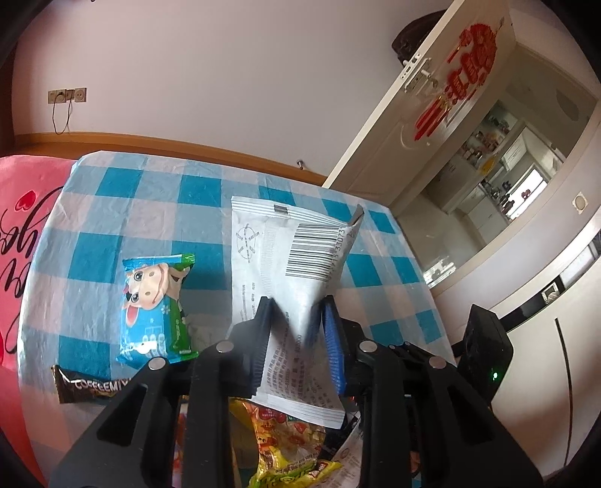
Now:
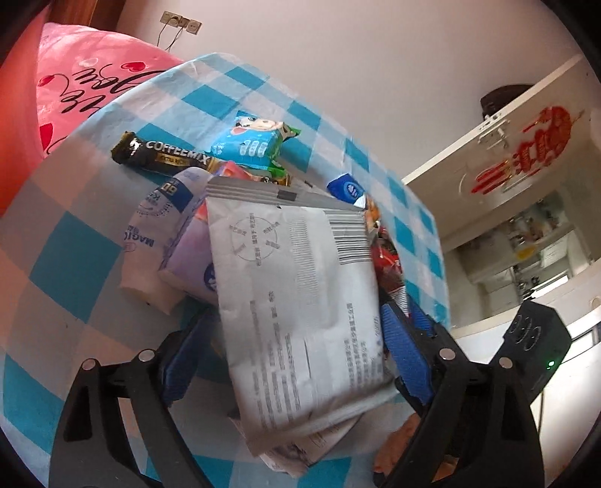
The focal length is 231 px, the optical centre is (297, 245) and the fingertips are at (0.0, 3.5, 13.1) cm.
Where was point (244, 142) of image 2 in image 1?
[143, 342]
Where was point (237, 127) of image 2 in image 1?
[129, 304]
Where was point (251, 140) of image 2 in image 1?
[148, 335]
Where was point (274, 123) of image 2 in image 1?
[160, 274]
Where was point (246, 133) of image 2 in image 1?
[140, 320]
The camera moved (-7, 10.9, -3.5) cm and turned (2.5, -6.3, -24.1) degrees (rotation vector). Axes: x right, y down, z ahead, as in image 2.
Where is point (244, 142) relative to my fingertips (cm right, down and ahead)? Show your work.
In image 1: (143, 342)
Lens distortion: too large to triangulate
Depth by eye: about 17.0 cm
Right of the camera: about -4.3 cm
Down from the camera: about -8.3 cm
Offset = (right, down, depth) - fingertips = (-4.3, -8.3, 17.0) - (0.0, 3.5, 13.1) = (-4.3, -11.8, 3.9) cm
Between the fingers? no
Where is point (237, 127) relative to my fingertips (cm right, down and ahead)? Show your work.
In image 1: (129, 304)
Lens distortion: too large to triangulate
Depth by eye: about 19.1 cm
Right of the camera: about -5.6 cm
Down from the camera: about -11.0 cm
Offset = (right, down, depth) - fingertips = (-5.6, -11.0, 19.1) - (0.0, 3.5, 13.1) = (-5.6, -14.5, 6.0) cm
Between the fingers? no
